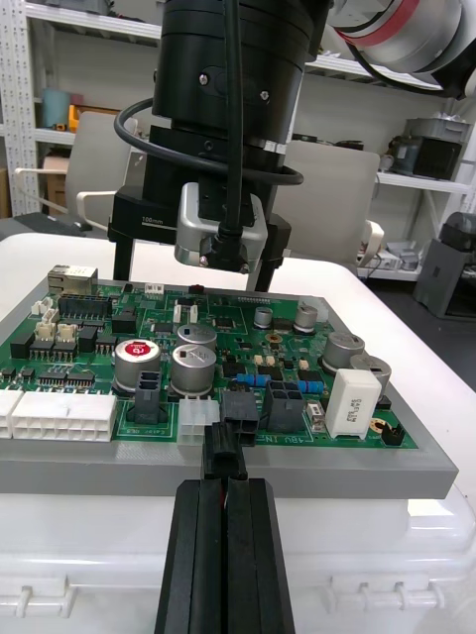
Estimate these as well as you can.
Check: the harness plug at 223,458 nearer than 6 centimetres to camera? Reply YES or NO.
NO

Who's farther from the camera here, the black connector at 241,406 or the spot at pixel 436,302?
The spot at pixel 436,302

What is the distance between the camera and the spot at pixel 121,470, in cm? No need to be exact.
Roughly 13 centimetres

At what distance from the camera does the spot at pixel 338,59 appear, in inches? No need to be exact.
Roughly 89 inches

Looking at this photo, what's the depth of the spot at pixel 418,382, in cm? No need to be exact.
Roughly 47 centimetres

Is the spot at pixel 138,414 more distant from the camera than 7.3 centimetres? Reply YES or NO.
YES

